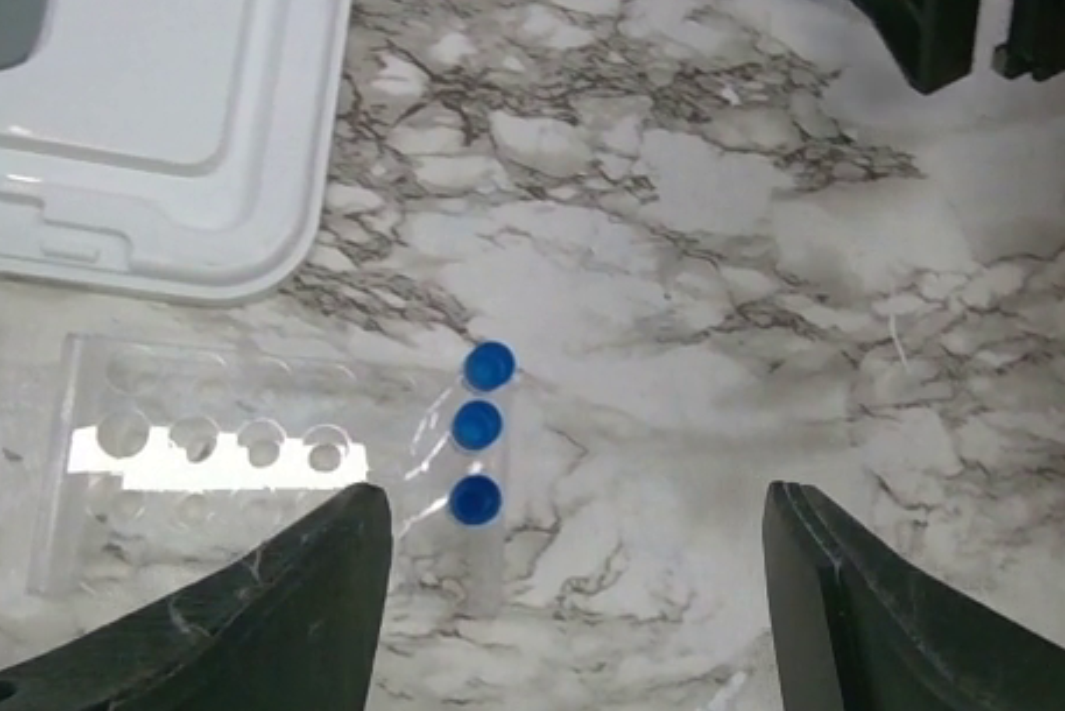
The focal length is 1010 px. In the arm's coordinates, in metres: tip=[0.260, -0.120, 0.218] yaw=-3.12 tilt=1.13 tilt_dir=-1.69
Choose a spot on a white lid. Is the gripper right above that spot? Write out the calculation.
White lid: pixel (110, 166)
Spot straight below the gripper: (430, 572)
Gap right in the picture ≈ -0.109 m
Gap up in the picture ≈ 0.125 m
Picture right, in the arm's axes = (cos(yaw), sin(yaw)) = (cos(-3.12), sin(-3.12)) = (-1.000, -0.022)
Picture up, in the arm's axes = (-sin(yaw), cos(yaw)) = (0.022, -1.000)
Move = gap right · picture right + gap up · picture up = -0.109 · (-1.000, -0.022) + 0.125 · (0.022, -1.000) = (0.112, -0.123) m
New position = tip + move = (0.260, -0.120) + (0.112, -0.123) = (0.372, -0.243) m
Length of the move = √(0.112² + (-0.123)²) = 0.166 m
Lined up (within 0.02 m)? 0.166 ≥ 0.02, so no
